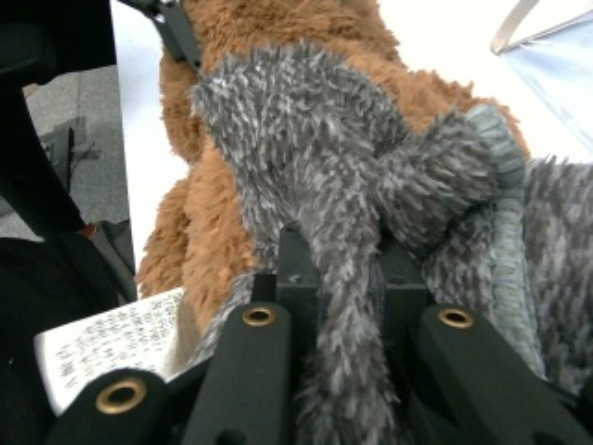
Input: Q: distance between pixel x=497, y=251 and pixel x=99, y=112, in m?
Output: 1.608m.
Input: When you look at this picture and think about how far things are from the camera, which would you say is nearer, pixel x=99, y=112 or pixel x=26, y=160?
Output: Pixel x=26, y=160.
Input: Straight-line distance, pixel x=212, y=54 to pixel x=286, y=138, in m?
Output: 0.102m.
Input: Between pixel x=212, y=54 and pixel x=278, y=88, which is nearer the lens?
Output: Pixel x=278, y=88.
